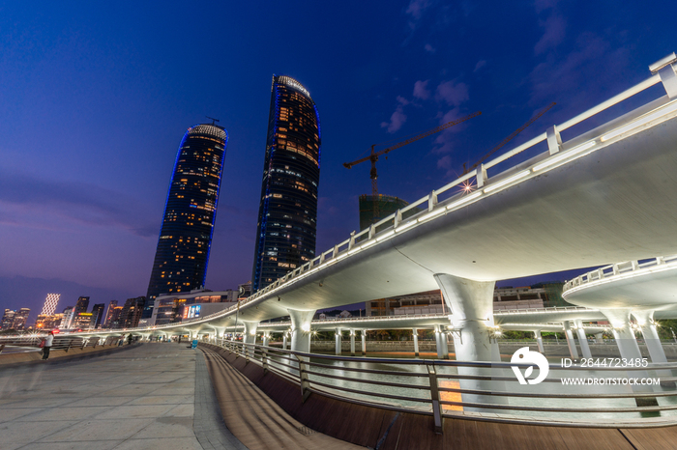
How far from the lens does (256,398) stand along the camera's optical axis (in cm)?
832

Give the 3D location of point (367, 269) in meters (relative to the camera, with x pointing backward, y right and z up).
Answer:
(-22.42, 2.16, -3.40)

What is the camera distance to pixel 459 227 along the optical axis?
45.5 ft

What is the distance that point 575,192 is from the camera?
1025cm

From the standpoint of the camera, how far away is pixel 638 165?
8852mm

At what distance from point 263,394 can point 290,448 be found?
15.3 feet

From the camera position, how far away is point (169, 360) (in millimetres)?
21297

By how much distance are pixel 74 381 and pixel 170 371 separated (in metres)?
4.47

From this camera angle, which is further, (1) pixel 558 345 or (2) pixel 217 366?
(1) pixel 558 345

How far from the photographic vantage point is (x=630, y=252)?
1373 centimetres

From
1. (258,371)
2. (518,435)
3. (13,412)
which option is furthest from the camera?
(258,371)

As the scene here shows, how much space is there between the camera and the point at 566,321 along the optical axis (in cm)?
5656

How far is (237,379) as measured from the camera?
38.9ft

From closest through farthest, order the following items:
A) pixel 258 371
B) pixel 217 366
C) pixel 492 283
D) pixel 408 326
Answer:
pixel 258 371
pixel 217 366
pixel 492 283
pixel 408 326

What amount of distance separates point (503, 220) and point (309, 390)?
10420 millimetres

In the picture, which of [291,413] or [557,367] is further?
[291,413]

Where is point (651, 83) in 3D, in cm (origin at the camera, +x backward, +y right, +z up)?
(-847, 894, 405)

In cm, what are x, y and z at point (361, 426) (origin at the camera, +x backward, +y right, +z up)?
(-518, 40, -353)

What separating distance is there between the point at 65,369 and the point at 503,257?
22504mm

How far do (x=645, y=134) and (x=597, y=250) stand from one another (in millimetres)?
7295

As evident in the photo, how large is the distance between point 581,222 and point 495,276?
27.9 ft

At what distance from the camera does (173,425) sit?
5.48 metres
